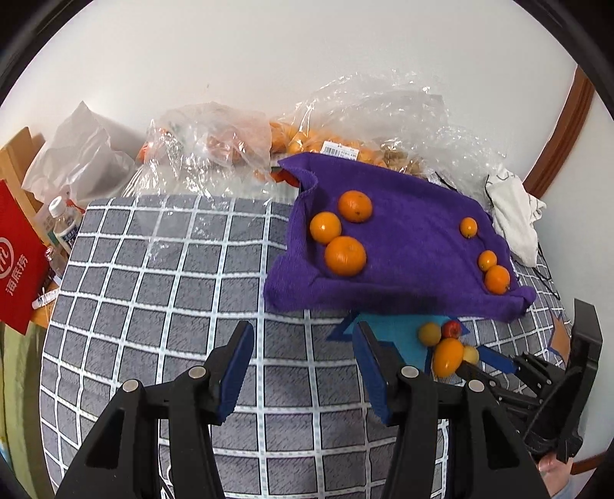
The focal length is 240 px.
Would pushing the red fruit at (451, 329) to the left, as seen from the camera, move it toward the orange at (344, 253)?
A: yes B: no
A: yes
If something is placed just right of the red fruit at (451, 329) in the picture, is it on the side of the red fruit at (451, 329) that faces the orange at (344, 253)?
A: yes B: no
B: no
